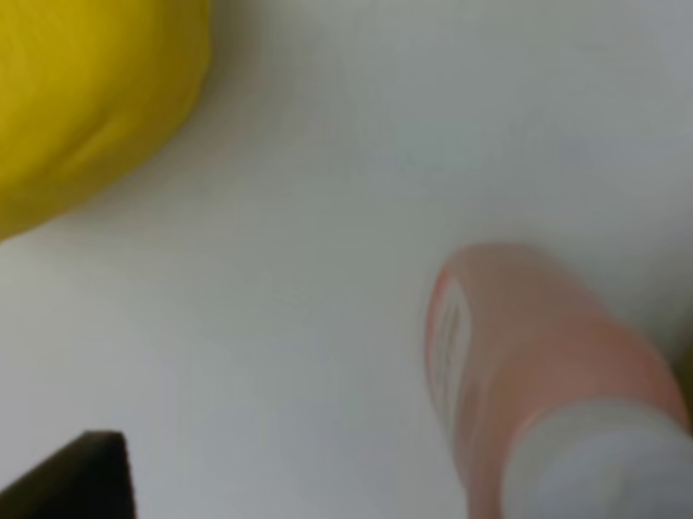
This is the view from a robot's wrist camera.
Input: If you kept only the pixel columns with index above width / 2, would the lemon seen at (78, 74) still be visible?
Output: no
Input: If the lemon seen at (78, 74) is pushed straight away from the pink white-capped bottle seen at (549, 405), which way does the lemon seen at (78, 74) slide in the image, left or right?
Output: left
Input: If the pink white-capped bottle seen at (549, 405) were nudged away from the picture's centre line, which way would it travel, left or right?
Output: right
